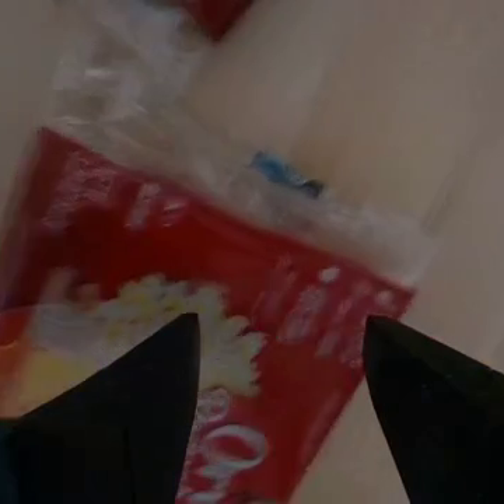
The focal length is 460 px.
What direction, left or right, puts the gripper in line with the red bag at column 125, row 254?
That's left.
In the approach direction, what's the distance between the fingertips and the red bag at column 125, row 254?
I'd say 0.007 meters.
